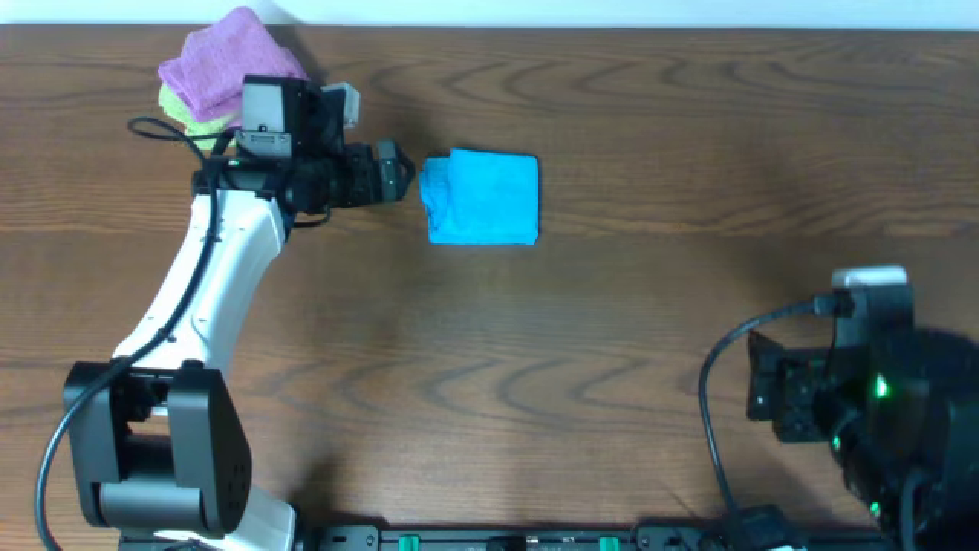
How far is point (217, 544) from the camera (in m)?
0.548
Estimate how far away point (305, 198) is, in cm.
63.3
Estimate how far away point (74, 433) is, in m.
0.429
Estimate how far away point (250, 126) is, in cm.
62.4
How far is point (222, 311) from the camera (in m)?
0.488
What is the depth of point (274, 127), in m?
0.624
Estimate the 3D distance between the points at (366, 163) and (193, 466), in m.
0.380
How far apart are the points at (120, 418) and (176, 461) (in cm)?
7.1
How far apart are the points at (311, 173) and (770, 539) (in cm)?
56.8
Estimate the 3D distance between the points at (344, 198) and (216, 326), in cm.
29.6
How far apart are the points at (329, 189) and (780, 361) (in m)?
0.449
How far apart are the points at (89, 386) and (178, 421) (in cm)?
5.8
